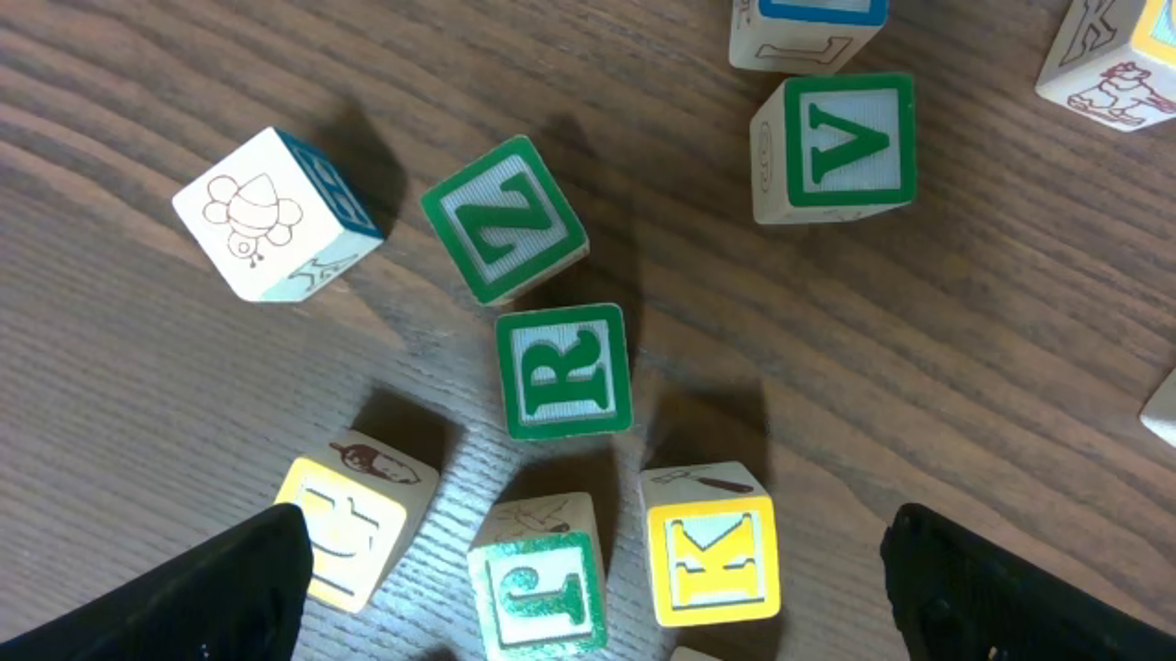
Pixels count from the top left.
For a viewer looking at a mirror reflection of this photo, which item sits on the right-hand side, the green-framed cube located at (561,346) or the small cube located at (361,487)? the small cube
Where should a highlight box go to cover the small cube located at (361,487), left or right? left
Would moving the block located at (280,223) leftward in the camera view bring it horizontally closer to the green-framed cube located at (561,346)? no
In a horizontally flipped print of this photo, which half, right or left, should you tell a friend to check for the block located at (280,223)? right
